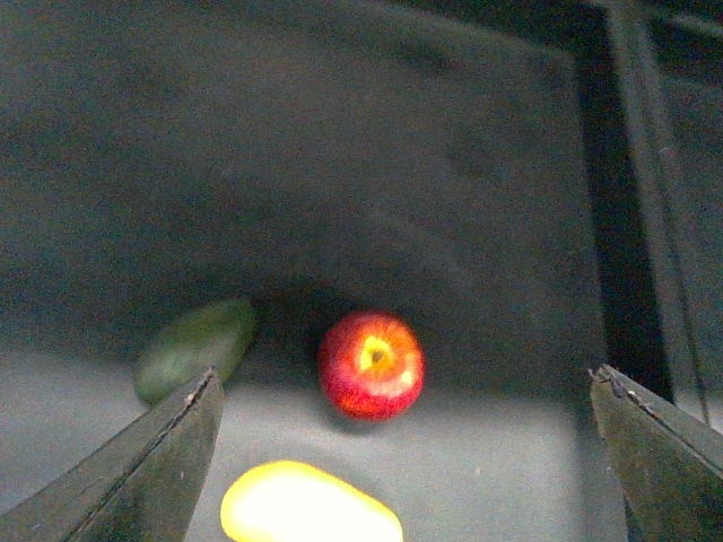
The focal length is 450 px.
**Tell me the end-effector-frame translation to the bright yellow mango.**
6 centimetres left / 21 centimetres down / 10 centimetres forward

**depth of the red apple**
around 33 centimetres

